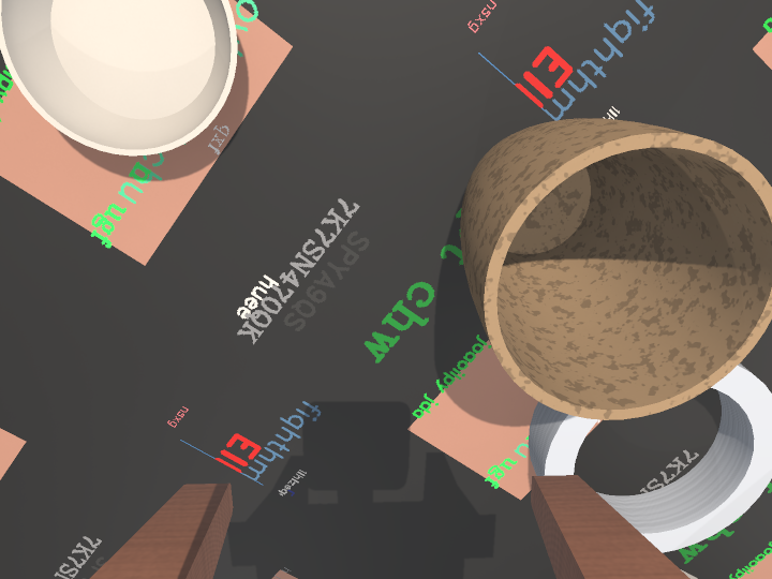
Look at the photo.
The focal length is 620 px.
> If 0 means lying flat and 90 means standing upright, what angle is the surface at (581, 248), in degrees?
74°.
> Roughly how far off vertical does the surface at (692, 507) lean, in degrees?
0°.
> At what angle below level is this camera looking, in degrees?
67°.
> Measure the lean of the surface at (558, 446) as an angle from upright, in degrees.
90°.
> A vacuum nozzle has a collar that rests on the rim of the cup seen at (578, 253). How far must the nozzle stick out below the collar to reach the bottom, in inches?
3 inches.
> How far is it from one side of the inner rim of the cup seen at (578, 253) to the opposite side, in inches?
3 inches.
